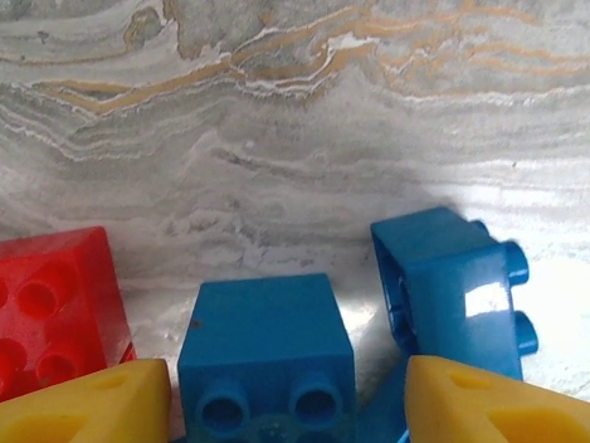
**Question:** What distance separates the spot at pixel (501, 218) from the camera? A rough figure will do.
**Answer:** about 12 cm

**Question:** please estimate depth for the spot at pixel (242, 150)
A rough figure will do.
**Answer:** about 12 cm

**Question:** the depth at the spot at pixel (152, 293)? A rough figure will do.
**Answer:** about 12 cm

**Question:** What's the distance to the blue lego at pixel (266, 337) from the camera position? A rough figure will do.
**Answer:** about 10 cm

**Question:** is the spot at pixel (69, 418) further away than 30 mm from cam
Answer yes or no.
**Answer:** yes

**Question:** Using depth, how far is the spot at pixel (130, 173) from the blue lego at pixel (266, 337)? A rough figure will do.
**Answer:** about 5 cm

